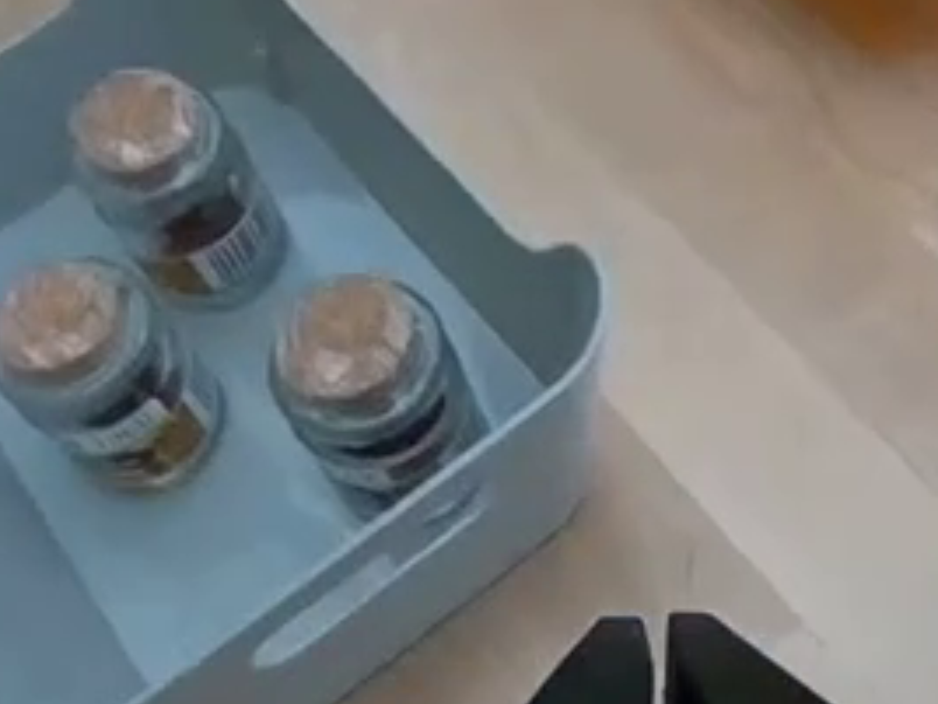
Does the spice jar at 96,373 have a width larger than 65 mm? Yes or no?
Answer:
no
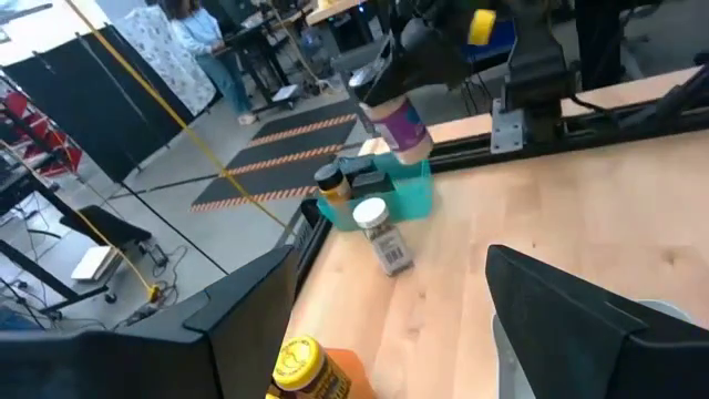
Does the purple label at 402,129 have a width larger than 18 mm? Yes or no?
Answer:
yes
